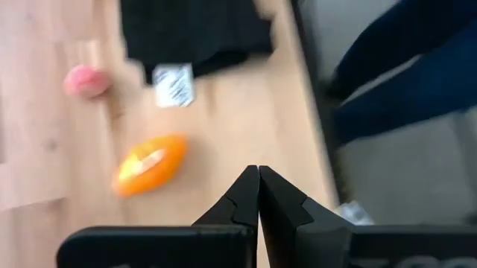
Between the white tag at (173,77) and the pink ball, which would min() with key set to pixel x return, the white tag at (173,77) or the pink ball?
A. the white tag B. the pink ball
B. the pink ball
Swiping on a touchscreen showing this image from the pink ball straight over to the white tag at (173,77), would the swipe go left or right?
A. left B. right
B. right
